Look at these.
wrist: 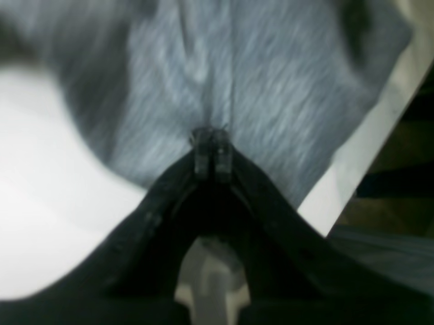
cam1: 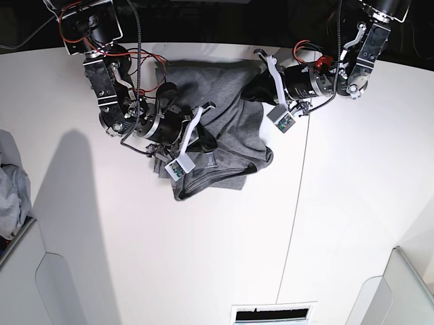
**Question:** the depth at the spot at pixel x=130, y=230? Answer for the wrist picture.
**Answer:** 6.5 centimeters

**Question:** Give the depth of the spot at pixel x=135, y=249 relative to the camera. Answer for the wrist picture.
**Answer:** 6.0 centimeters

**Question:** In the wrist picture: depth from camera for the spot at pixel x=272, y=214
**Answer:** 7.0 centimeters

